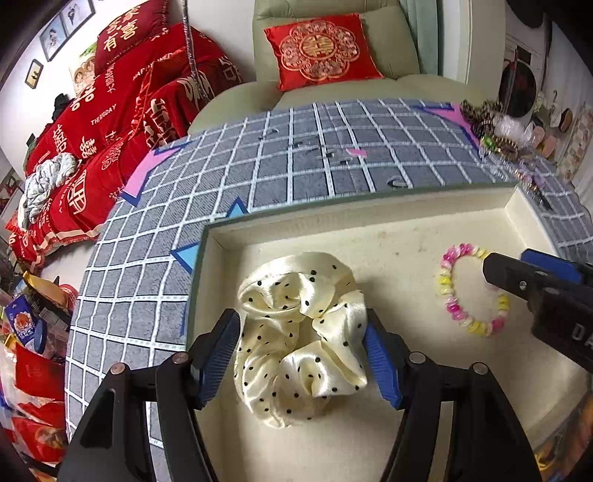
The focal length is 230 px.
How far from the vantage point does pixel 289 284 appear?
10.8 centimetres

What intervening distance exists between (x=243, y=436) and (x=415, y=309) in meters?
0.139

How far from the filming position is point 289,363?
0.100m

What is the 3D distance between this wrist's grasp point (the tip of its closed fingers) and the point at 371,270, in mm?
61

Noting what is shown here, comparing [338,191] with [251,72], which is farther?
[251,72]

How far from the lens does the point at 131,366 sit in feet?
0.470

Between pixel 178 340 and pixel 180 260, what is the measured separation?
0.253 feet

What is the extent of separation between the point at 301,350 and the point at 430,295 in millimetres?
98

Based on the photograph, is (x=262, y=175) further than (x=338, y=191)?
Yes

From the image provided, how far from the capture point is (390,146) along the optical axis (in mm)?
234

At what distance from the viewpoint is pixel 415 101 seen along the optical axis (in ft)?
0.999

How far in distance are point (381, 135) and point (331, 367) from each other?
270 millimetres

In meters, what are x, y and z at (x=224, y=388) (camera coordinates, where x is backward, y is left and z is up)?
(-0.125, 0.049, -0.088)

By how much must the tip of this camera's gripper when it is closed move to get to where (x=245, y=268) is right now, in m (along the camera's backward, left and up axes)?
(-0.041, 0.041, 0.023)

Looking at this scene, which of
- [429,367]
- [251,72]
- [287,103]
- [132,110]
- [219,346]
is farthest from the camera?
[251,72]

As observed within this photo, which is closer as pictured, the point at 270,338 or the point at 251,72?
the point at 270,338

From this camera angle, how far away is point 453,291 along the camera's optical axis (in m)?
0.133

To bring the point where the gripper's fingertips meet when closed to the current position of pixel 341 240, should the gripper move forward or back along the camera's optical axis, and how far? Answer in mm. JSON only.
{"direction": "forward", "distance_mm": 41}

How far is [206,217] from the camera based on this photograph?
0.218 meters

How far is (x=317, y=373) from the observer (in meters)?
0.093

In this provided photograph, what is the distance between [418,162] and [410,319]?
0.175m

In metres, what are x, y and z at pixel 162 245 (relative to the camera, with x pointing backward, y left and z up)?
(-0.211, 0.145, 0.009)

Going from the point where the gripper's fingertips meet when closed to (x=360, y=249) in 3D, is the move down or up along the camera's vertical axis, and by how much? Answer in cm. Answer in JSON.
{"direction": "up", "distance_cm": 3.8}

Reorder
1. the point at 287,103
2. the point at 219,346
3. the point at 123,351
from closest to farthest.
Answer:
the point at 219,346 < the point at 123,351 < the point at 287,103

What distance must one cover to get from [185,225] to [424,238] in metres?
0.227

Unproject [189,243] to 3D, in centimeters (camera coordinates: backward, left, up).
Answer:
(-20.3, 10.6, 1.0)

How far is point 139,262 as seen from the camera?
0.672ft
